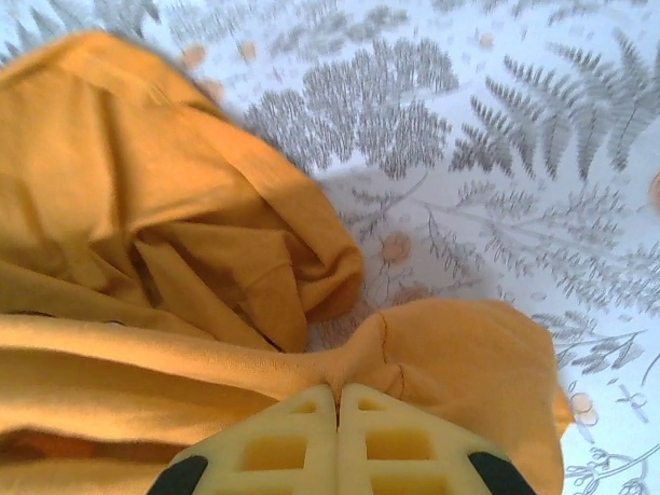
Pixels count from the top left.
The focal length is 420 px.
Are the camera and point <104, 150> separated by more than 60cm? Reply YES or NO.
NO
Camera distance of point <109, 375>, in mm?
It's roughly 135mm from the lens.
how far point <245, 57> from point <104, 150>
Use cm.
I'd say 12.5cm.
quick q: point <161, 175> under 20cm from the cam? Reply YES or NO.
NO
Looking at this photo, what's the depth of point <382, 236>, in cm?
It's roughly 27.0cm from the lens.
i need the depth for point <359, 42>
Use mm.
It's about 306mm away.
